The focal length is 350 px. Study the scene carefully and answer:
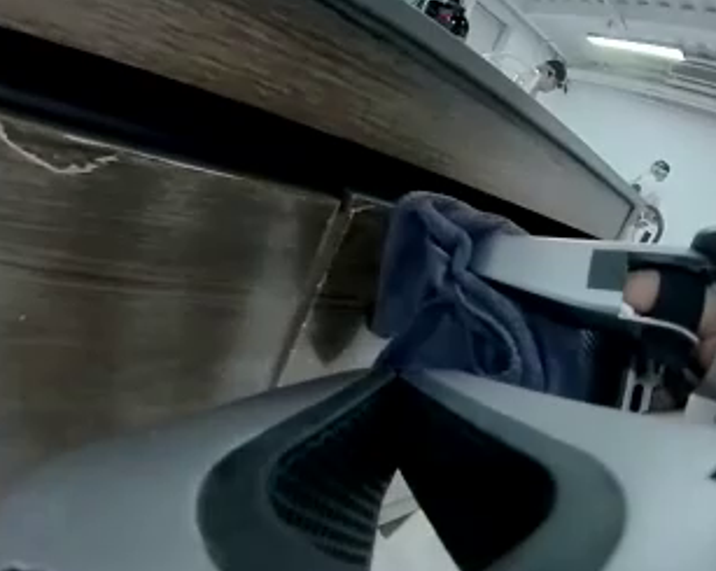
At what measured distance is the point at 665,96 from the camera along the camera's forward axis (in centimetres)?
305.5

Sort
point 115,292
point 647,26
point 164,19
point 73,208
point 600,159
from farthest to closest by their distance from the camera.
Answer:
point 647,26 → point 600,159 → point 115,292 → point 73,208 → point 164,19

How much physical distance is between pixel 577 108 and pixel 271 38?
5.826m

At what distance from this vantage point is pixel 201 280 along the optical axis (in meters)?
0.163

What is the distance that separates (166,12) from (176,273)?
0.109 meters

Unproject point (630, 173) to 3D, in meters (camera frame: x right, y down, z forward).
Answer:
(3.488, -1.271, 3.606)

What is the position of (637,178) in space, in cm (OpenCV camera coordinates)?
(350.9, -118.1, 351.7)

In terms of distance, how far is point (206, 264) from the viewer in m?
0.159

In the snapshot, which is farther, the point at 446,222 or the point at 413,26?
the point at 446,222

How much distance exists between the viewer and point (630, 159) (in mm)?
3601

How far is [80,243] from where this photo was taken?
127mm

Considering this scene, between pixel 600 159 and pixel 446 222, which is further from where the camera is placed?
pixel 600 159

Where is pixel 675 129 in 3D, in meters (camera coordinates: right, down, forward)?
(3.892, -1.702, 3.061)

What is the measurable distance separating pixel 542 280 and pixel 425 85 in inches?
4.12

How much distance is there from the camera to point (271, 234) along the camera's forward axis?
165 mm

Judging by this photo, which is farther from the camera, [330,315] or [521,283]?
[330,315]

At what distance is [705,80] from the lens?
93.09 inches

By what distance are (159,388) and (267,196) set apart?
0.423 ft

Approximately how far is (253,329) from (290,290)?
0.104 feet

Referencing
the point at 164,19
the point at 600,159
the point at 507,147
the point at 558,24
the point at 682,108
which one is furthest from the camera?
the point at 558,24

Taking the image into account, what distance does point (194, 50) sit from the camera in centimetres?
10.0

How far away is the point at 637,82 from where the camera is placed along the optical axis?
10.802 ft

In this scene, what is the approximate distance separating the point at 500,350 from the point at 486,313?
0.018 metres
